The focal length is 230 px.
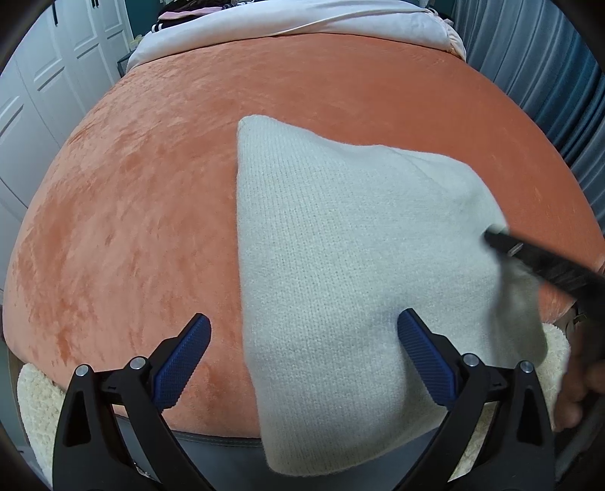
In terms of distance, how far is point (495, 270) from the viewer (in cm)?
13.0

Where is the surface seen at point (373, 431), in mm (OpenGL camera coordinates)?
(36, -98, -86)

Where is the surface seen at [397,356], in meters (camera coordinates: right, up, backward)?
(0.048, -0.057, -0.100)

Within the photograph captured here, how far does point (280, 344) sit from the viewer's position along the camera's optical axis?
0.319 ft

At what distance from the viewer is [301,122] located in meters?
0.292

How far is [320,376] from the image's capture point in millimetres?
92

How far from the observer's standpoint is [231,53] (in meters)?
0.492

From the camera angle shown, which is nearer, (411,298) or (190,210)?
(411,298)

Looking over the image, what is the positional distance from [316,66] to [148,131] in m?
0.389

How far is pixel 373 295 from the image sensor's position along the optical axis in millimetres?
110

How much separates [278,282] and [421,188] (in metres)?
0.125

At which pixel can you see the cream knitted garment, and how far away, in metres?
[352,264], 0.116 metres

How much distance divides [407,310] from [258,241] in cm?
8.6

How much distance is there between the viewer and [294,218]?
12.6cm

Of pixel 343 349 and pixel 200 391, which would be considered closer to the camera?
pixel 343 349

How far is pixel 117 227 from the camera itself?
20.6 cm

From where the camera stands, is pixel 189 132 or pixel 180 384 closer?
pixel 180 384

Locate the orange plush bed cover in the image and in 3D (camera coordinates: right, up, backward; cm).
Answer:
(132,212), at (-20.1, 3.7, -21.7)

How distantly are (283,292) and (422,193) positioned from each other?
0.402 feet
